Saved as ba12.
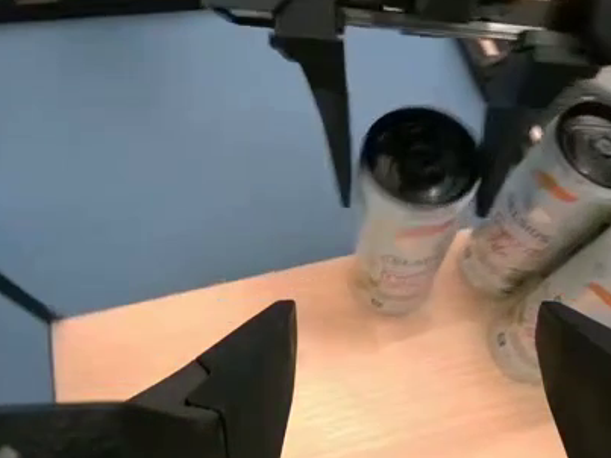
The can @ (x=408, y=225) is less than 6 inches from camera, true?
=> no
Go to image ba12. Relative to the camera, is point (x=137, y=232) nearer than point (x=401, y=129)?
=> no
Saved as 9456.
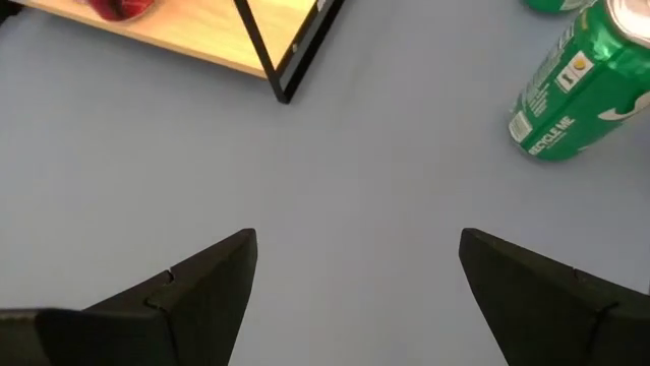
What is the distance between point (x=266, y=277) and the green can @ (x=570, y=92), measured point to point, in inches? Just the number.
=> 9.6
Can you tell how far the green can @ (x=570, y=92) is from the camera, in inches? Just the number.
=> 7.7
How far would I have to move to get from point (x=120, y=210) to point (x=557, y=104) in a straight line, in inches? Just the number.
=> 13.9
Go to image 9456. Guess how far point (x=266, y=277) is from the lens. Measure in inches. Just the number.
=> 10.3
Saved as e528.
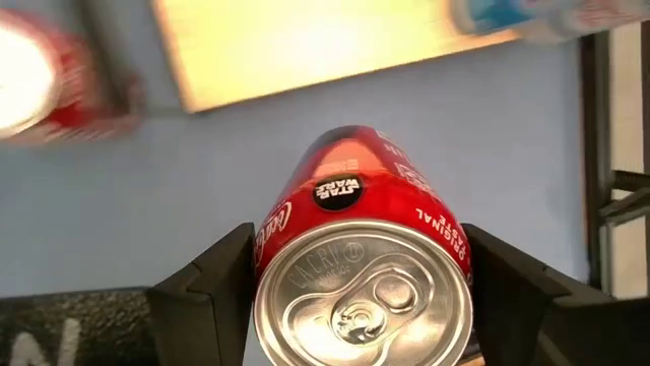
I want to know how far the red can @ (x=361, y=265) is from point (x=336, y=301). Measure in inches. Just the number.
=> 0.4
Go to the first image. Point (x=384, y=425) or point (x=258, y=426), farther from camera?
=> point (x=384, y=425)
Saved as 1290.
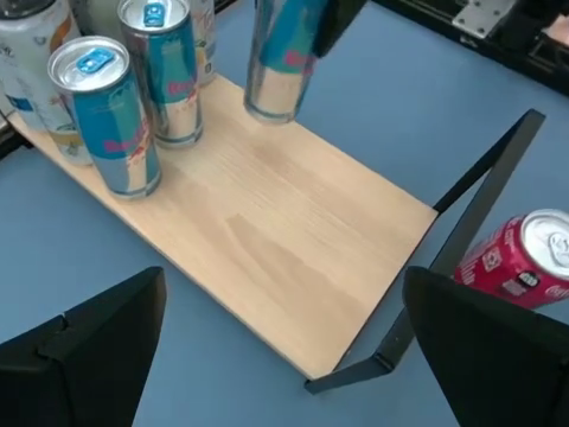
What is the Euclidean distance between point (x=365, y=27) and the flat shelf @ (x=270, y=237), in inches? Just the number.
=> 16.2
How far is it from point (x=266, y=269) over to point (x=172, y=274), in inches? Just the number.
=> 3.9
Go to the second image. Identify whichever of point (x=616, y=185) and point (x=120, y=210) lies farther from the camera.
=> point (x=120, y=210)
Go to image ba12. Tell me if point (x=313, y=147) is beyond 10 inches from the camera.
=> yes
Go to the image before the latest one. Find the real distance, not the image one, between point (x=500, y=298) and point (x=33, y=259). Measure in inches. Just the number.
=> 13.0
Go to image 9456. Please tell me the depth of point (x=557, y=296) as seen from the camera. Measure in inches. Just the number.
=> 2.6
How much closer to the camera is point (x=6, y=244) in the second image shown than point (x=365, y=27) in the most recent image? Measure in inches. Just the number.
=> 11.8
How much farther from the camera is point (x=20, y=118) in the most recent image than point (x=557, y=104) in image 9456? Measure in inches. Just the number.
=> 6.6
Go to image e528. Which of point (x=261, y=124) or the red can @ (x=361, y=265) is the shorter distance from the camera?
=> red can @ (x=361, y=265)
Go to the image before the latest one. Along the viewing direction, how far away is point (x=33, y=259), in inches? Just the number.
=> 10.2
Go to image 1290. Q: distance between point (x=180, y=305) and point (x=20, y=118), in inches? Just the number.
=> 10.2
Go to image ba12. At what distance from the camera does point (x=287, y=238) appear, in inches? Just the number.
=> 16.0
